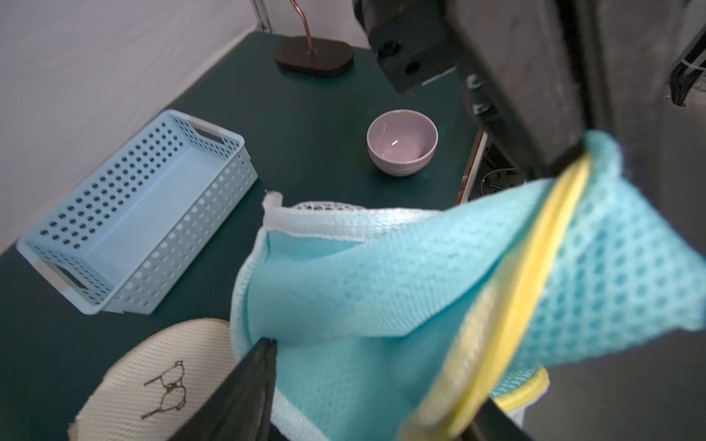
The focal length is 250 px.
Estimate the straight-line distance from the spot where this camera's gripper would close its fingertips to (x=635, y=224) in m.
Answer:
0.09

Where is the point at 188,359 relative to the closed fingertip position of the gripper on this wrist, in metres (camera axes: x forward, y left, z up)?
(0.198, 0.190, -0.112)

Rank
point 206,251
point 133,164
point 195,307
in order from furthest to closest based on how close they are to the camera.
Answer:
point 133,164, point 206,251, point 195,307

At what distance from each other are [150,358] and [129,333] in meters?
0.11

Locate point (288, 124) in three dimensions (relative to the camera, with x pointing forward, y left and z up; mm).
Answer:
(538, 131, 180)

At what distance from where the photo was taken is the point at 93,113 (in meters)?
0.53

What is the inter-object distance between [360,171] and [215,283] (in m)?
0.30

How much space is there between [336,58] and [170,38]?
15.99 inches

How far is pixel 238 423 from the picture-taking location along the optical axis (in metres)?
0.07

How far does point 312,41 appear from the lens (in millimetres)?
651

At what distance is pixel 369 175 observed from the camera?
1.476ft

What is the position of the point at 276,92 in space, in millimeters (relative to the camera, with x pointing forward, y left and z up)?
(598, 173, 273)

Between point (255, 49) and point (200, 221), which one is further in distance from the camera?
point (255, 49)

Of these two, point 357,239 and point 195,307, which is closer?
point 357,239

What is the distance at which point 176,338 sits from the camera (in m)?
0.31

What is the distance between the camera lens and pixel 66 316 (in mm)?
382

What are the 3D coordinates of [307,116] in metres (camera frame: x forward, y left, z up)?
(0.545, 0.089, 0.200)

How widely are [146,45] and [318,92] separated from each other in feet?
1.33

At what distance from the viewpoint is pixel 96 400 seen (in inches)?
10.02

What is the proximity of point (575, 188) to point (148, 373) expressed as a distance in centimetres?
39.9

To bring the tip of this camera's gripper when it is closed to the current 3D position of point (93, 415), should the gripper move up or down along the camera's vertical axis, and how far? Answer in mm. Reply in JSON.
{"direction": "down", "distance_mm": 136}

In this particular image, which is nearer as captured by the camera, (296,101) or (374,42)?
(374,42)

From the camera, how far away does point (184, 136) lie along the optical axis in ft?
1.66

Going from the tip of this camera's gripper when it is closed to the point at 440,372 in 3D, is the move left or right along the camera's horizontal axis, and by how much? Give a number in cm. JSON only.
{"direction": "right", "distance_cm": 2.1}

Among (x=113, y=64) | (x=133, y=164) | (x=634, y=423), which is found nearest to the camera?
(x=634, y=423)

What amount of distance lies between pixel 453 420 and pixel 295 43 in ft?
2.55

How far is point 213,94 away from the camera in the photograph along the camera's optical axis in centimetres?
62.2
